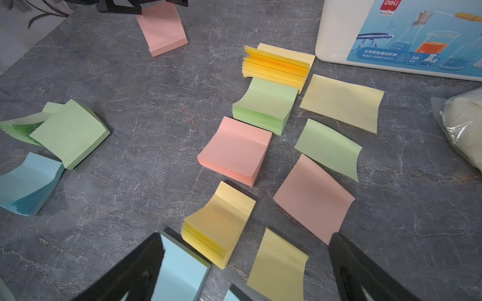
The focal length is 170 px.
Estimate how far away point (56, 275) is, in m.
0.219
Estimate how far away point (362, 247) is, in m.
0.189
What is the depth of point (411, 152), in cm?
22.0
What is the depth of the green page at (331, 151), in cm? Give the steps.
Physical size ~ 4.7 cm
Edges: (325, 165), (341, 134)
Size in the image = sqrt((341 - 325)**2 + (165 - 134)**2) = 35 px
Distance = focal length * physical size / size in the image = 170 * 4.7 / 35 = 22.8 cm
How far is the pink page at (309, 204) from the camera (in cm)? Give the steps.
Physical size ~ 6.6 cm
Edges: (297, 220), (332, 178)
Size in the image = sqrt((332 - 297)**2 + (220 - 178)**2) = 55 px
Distance = focal length * physical size / size in the image = 170 * 6.6 / 55 = 20.4 cm
